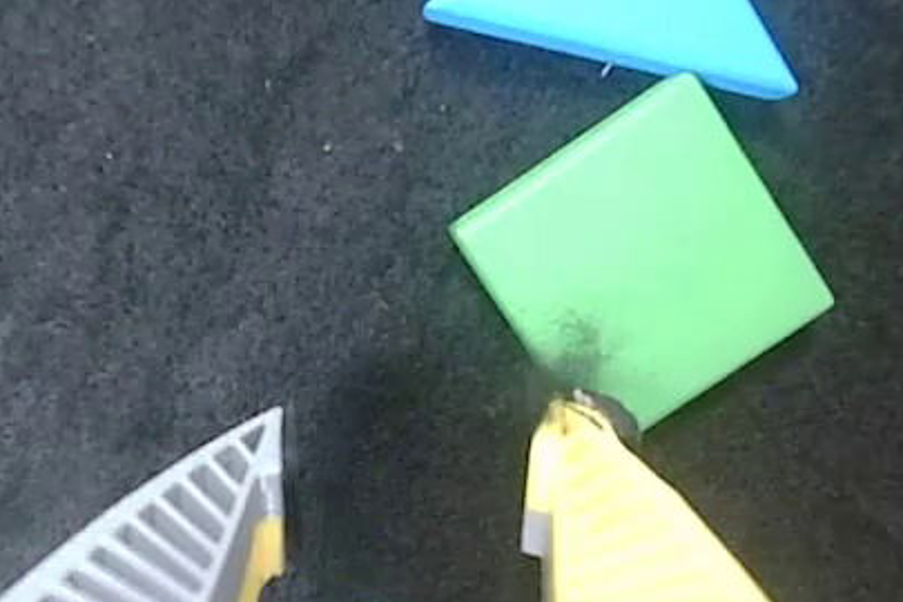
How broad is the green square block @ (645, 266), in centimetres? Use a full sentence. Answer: Edge to edge, the green square block @ (645, 266) spans 3cm.
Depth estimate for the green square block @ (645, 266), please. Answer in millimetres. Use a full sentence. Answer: The camera is separated from the green square block @ (645, 266) by 126mm.
